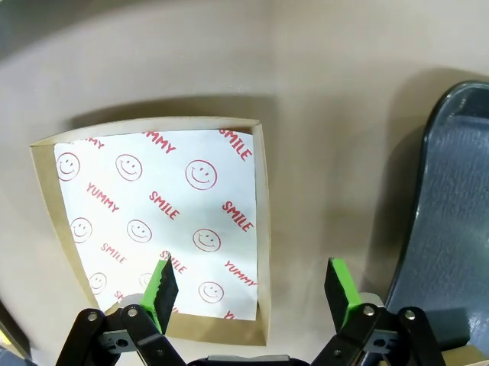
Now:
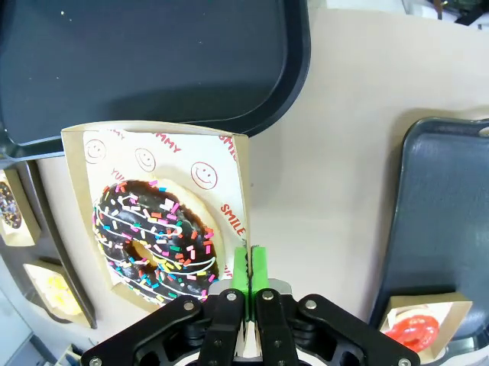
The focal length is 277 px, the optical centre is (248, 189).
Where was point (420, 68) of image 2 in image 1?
out of view
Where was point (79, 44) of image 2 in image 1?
out of view
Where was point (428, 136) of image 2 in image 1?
[463, 122]
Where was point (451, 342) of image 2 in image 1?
out of view
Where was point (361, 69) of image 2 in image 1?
out of view
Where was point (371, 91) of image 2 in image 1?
[358, 27]
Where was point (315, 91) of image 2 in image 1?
[241, 28]
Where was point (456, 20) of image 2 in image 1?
out of view
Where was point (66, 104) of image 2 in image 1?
out of view
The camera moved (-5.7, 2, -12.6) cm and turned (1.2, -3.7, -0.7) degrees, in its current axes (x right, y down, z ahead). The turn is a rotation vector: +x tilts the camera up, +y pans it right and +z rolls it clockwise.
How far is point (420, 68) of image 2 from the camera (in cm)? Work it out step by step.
In image 1: out of view, so can't triangulate
Estimated depth: about 20.6 cm
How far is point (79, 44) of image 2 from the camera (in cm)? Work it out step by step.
In image 1: out of view, so can't triangulate
Estimated depth: about 25.5 cm
